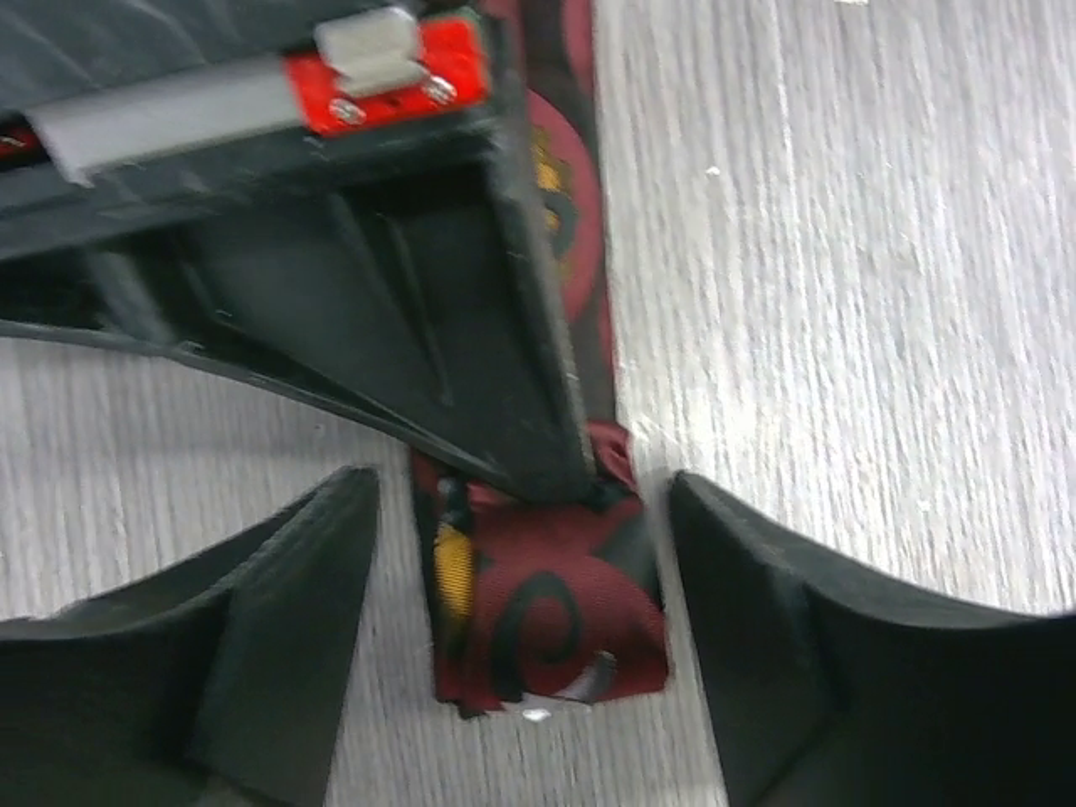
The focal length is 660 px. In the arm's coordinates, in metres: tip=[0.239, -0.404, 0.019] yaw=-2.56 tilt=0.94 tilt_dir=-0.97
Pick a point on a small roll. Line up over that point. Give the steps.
Small roll: pixel (538, 589)
Where the gripper would land: (524, 487)
Error right in the picture ≈ 0.004 m
Error up in the picture ≈ -0.018 m
Picture right, in the arm's axes = (cos(yaw), sin(yaw)) = (cos(-2.56), sin(-2.56)) = (-0.836, -0.549)
Picture up, in the arm's axes = (-sin(yaw), cos(yaw)) = (0.549, -0.836)
Move = error right · picture right + error up · picture up = 0.004 · (-0.836, -0.549) + (-0.018) · (0.549, -0.836) = (-0.013, 0.013) m
Target = tip + move = (0.239, -0.404) + (-0.013, 0.013) = (0.226, -0.391) m
Length of the move = √((-0.013)² + 0.013²) = 0.018 m
Lined up before moving (within 0.02 m)? 0.018 < 0.02, so yes
